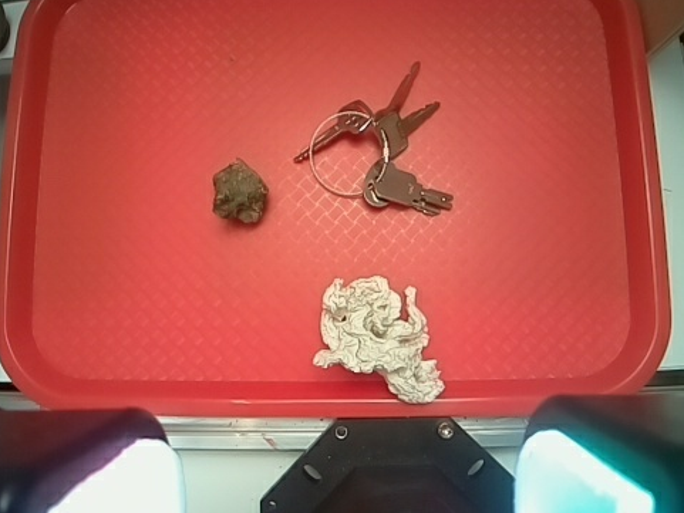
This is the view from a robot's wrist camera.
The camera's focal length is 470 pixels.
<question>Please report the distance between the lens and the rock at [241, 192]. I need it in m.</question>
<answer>0.271 metres</answer>
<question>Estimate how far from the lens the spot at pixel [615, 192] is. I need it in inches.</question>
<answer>11.7 inches</answer>
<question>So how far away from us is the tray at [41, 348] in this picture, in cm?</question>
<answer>28.5 centimetres</answer>
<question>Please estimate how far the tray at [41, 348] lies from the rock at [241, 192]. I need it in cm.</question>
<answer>16.4 centimetres</answer>
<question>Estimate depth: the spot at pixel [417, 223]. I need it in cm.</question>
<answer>29.4 centimetres</answer>
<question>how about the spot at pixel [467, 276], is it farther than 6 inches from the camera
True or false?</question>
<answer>True</answer>
